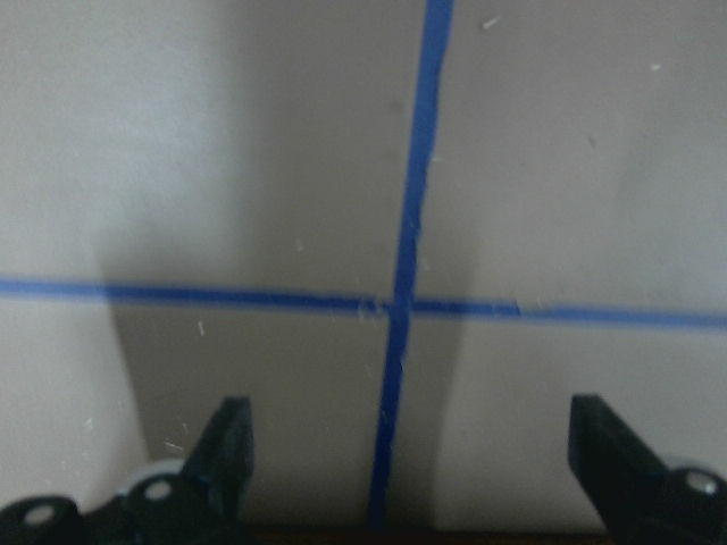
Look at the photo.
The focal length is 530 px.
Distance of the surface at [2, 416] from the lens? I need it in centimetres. 28.6 cm
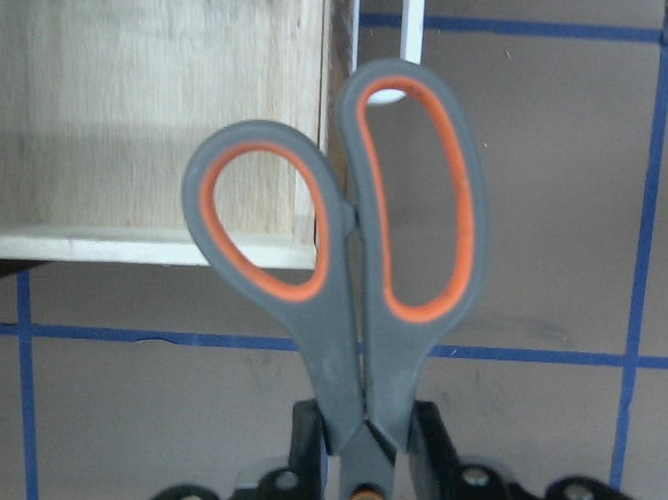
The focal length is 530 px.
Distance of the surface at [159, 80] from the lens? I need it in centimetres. 26.9 cm
